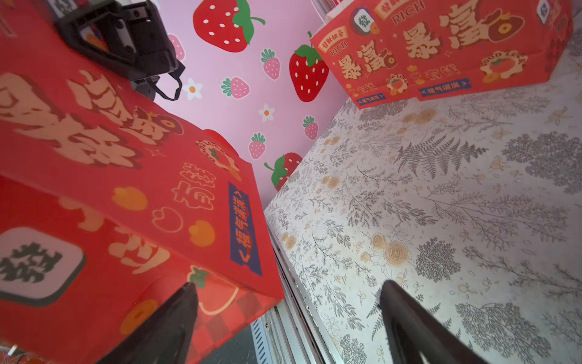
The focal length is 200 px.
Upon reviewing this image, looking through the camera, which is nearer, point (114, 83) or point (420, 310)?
point (420, 310)

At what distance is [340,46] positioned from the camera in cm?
55.6

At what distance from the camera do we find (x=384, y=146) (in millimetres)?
524

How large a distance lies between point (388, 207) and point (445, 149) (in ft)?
0.490

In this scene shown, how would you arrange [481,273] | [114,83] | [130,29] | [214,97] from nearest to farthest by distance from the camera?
[114,83] < [130,29] < [481,273] < [214,97]

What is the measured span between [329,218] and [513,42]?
0.435 m

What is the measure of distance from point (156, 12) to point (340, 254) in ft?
1.538

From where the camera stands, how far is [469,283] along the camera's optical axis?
0.890 ft

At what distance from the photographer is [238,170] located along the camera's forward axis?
250mm

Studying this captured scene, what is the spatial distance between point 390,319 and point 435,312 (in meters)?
0.276

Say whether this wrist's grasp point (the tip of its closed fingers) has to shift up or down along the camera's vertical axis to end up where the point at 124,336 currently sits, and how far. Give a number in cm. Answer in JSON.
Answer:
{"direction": "down", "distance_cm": 2.7}

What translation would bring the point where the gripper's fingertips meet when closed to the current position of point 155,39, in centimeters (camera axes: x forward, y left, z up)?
(13.5, 15.0, 19.7)

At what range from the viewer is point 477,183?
32.8 centimetres

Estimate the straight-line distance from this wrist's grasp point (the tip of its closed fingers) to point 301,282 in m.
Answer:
0.425

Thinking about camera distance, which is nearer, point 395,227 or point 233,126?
point 395,227

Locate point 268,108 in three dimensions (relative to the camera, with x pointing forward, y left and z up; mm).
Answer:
(778, 72, 248)

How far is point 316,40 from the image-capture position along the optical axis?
0.581m

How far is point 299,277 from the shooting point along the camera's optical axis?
48.9cm

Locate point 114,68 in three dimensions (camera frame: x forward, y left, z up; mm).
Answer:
(203, 173, 103)

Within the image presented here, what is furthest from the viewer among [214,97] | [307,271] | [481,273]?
[214,97]

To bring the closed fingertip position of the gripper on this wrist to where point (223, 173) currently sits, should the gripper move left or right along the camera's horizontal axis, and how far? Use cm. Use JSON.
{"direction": "left", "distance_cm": 6.8}

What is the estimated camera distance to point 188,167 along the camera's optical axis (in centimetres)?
18.2

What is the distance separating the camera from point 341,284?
40.1 centimetres

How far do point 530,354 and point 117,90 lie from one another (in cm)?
47.5

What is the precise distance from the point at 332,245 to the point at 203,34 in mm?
703

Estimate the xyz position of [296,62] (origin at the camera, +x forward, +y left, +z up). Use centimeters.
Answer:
(76.6, -3.2, 40.5)

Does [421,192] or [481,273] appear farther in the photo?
[421,192]
